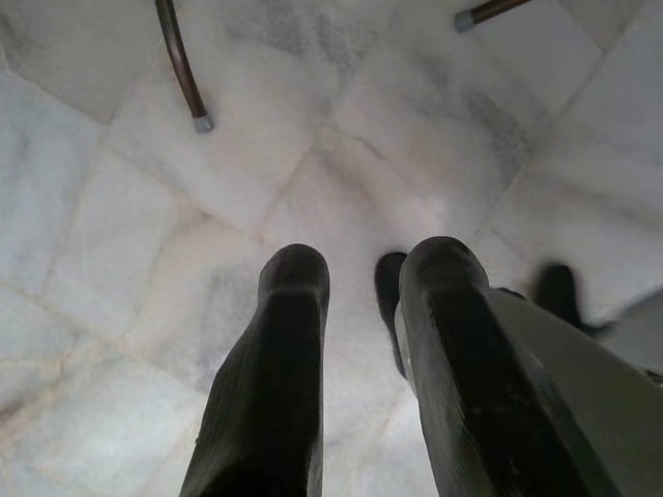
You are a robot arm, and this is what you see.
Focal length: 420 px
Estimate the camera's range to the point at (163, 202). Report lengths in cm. approx. 61.6 cm
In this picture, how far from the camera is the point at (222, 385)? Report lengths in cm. approx. 6.9 cm
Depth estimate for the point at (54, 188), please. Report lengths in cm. approx. 62.1 cm
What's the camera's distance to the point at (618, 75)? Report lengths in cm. approx. 59.7 cm
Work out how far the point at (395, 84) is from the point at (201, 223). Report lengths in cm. approx. 34.4 cm
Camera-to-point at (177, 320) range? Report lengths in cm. approx. 62.5 cm
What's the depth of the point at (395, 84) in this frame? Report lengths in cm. approx. 60.0 cm
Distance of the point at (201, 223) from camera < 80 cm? yes
